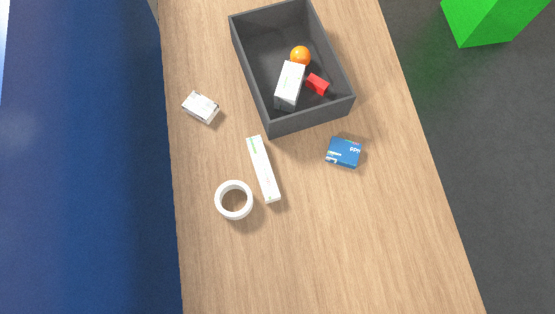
distance from camera to the point at column 275, row 20?
A) 444.7 cm
B) 58.2 cm
C) 225.7 cm
D) 114.6 cm
D
How far apart, point to point, are the point at column 332, row 109 and the point at column 292, row 7?
A) 252.9 cm
B) 70.5 cm
C) 37.2 cm
D) 133.5 cm
C
Along the viewing direction, how far away is the block @ column 317, row 84?
A) 27.8 cm
B) 54.9 cm
C) 108.3 cm
C
please estimate depth for the box @ column 200, row 107
A) 219.8 cm
B) 458.6 cm
C) 105.3 cm
D) 50.5 cm
C
Camera distance of the point at column 290, row 267?
A) 430.4 cm
B) 93.9 cm
C) 43.8 cm
D) 201.0 cm
B
More than 67 cm between the camera and the point at column 190, row 135?
A) Yes
B) No
A
Say the depth of the point at column 292, row 7.
A) 375.2 cm
B) 204.7 cm
C) 111.7 cm
C
what's the real distance the block @ column 317, row 84 to the box @ column 200, row 107
A) 36.1 cm
B) 64.5 cm
C) 20.2 cm
D) 115.4 cm
A
